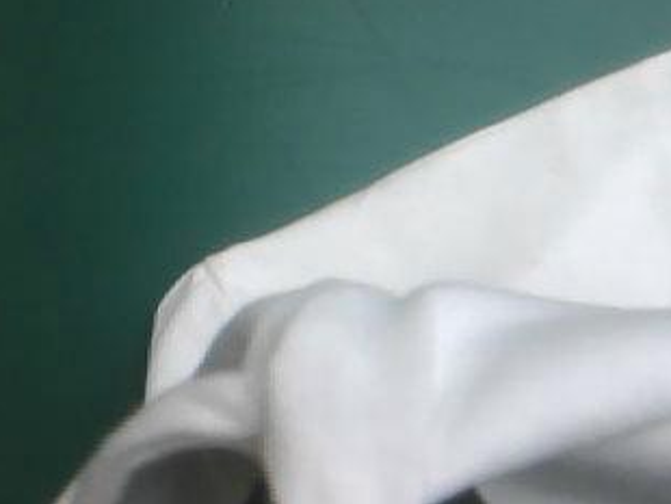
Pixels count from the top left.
Estimate depth: the surface at 53,273. Report lengths in centimeters. Answer: 29.7
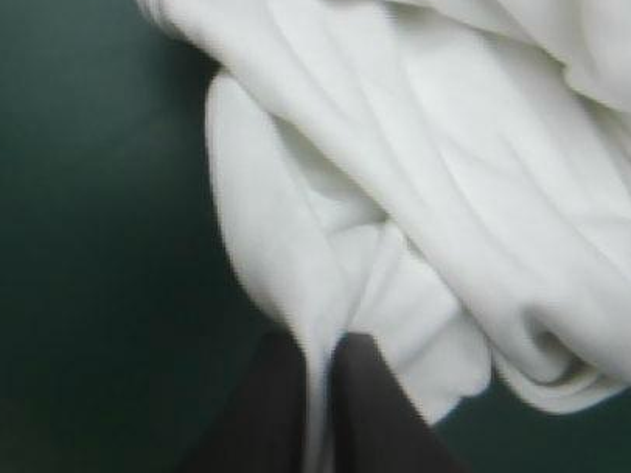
Estimate depth: the surface at 361,353. Report lengths in centimeters. Answer: 10.8
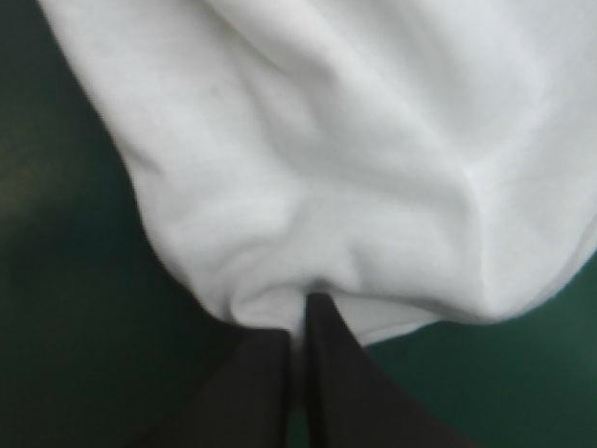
Estimate depth: the surface at 459,249. Report lengths in centimeters. Answer: 11.2
